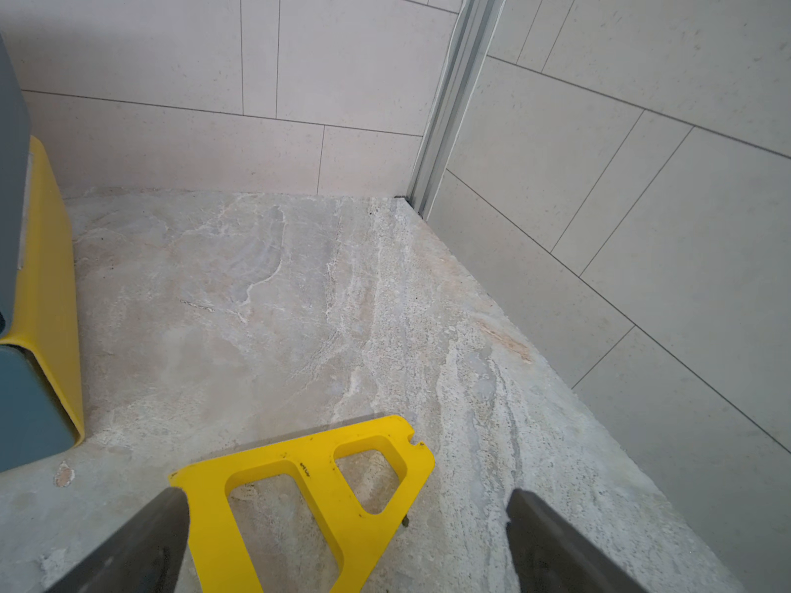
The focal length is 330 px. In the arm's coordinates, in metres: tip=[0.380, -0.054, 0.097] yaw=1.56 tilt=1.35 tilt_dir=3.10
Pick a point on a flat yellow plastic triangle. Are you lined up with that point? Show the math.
Flat yellow plastic triangle: at (318, 460)
Spot straight below the gripper: (320, 591)
Error right in the image ≈ -0.007 m
Error up in the image ≈ 0.048 m
Image right, in the arm's axes = (cos(yaw), sin(yaw)) = (cos(1.56), sin(1.56)) = (0.011, 1.000)
Image up, in the arm's axes = (-sin(yaw), cos(yaw)) = (-1.000, 0.011)
Move = error right × image right + error up × image up = -0.007 × (0.011, 1.000) + 0.048 × (-1.000, 0.011) = (-0.048, -0.006) m
New position = tip + move = (0.380, -0.054) + (-0.048, -0.006) = (0.332, -0.060) m
Distance to move = √((-0.048)² + (-0.006)²) = 0.048 m
Lined up (within 0.02 m)? 0.048 ≥ 0.02, so no
